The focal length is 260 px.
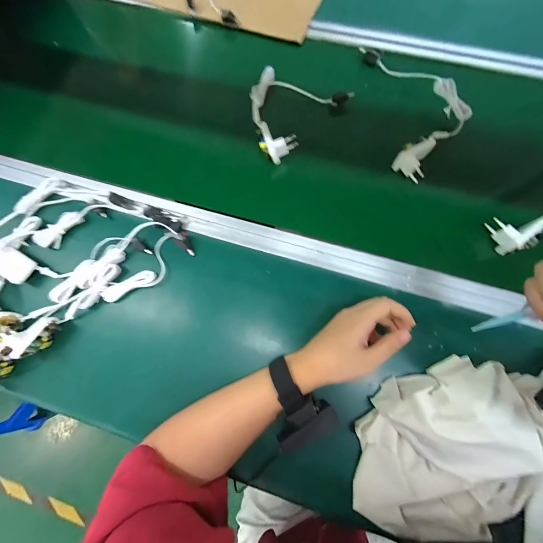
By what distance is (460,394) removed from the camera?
0.293 m

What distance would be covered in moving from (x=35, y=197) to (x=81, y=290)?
0.181 m

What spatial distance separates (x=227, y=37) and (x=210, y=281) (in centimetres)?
54.0

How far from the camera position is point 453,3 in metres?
0.780

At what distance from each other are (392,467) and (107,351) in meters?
0.424

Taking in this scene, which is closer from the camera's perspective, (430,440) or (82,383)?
(430,440)

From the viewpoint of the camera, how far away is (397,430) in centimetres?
30.9

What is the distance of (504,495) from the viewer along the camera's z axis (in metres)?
0.297

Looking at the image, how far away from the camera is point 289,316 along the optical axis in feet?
1.283

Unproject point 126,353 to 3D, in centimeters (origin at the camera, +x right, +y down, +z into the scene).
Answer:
(-23.2, 13.2, 41.5)

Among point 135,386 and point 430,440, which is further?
point 135,386

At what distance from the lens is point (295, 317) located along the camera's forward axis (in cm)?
38.8

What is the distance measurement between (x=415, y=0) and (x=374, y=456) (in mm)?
1243

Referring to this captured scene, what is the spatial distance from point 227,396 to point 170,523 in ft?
0.466

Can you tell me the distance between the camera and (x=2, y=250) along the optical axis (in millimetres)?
383

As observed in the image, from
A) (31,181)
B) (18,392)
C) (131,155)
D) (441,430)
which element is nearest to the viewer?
(441,430)

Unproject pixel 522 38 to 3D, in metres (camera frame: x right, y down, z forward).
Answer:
(0.750, -0.699, 0.776)

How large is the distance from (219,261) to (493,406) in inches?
14.85

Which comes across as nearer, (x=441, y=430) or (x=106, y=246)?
(x=441, y=430)

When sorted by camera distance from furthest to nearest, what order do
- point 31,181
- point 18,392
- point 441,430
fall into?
point 31,181 > point 18,392 > point 441,430

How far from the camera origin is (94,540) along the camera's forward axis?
203mm

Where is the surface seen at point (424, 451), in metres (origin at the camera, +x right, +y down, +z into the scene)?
(0.170, 0.201, 0.289)

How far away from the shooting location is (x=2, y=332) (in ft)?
1.153
